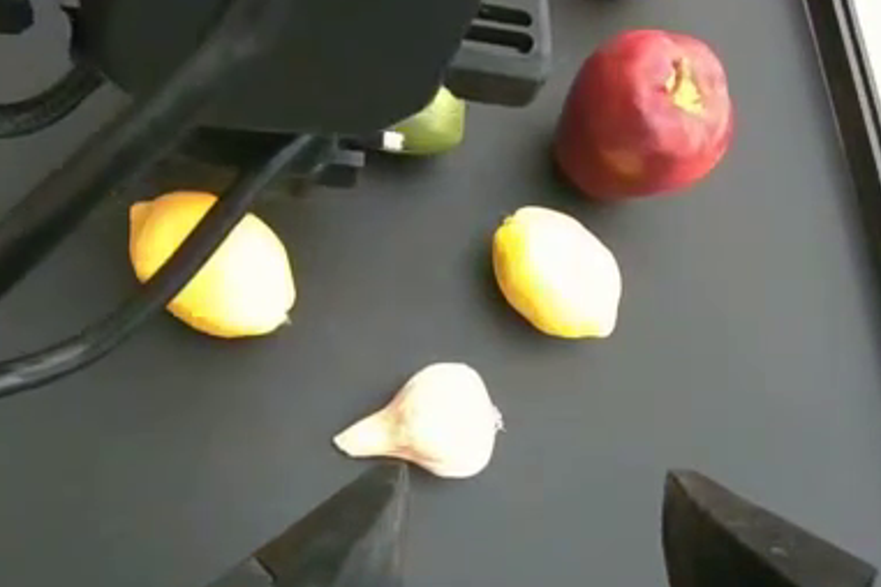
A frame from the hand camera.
Operator: Is the target, the white garlic bulb, left or right of where the fingers are?
Robot: left
Operator: If the end effector travels 40 centimeters straight along where it's pointed, does it stop short of the white garlic bulb? Write 1 for yes and 0 for no.
Robot: 0
